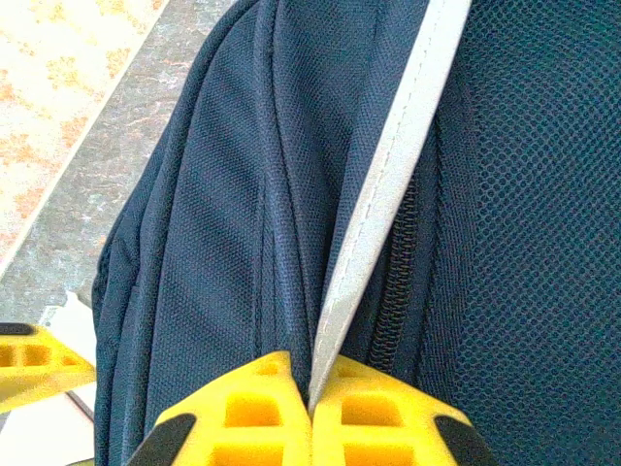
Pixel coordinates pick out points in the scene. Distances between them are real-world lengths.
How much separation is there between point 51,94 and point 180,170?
2.081 feet

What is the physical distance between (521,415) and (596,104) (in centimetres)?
8.5

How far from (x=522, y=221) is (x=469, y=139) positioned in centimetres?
2.6

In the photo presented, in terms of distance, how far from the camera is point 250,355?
0.360 ft

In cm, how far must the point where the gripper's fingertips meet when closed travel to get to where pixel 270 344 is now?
1.7

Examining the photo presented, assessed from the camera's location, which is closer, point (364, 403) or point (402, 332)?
point (364, 403)

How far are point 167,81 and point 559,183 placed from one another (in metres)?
0.536

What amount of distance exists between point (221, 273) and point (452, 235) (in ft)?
0.226

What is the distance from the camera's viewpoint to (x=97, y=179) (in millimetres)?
525

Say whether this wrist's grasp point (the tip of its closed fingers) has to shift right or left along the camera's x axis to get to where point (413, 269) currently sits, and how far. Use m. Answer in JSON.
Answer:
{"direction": "right", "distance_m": 0.025}

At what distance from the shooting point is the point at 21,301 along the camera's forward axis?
1.699 ft

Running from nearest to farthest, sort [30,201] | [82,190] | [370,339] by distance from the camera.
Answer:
[370,339]
[82,190]
[30,201]

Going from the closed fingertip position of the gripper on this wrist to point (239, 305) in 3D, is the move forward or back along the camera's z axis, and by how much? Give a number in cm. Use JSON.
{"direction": "forward", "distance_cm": 2.1}

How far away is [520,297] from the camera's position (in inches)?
3.89

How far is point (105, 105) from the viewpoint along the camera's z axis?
1.896ft

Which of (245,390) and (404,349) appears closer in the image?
(245,390)

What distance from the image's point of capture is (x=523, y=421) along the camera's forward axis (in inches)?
3.80

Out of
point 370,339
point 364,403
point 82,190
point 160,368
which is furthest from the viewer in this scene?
point 82,190

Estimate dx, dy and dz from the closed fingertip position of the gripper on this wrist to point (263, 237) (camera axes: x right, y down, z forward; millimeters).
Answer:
(-15, -33, 19)

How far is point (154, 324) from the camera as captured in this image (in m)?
0.123

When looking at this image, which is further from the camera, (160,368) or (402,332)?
(160,368)

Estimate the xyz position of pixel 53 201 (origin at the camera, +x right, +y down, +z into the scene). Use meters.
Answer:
(-0.388, -0.042, 0.559)

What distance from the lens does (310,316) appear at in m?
0.078

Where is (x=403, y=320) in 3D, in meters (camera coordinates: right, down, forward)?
(0.023, 0.023, 0.097)

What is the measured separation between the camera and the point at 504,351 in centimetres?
9.8

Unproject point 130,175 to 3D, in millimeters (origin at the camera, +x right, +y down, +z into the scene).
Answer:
(-241, -71, 494)

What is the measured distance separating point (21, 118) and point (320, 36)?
0.673 metres
